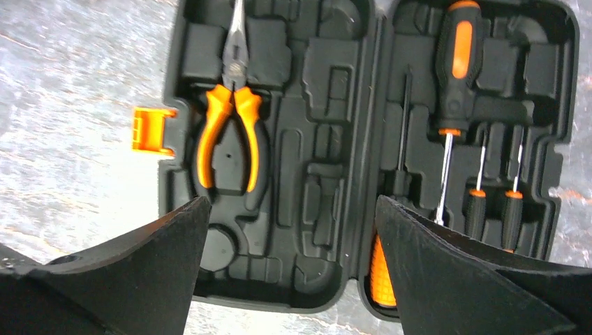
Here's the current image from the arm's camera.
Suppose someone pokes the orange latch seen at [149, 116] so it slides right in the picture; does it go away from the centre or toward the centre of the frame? Toward the centre.
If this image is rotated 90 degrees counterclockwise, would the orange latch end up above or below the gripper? Below.
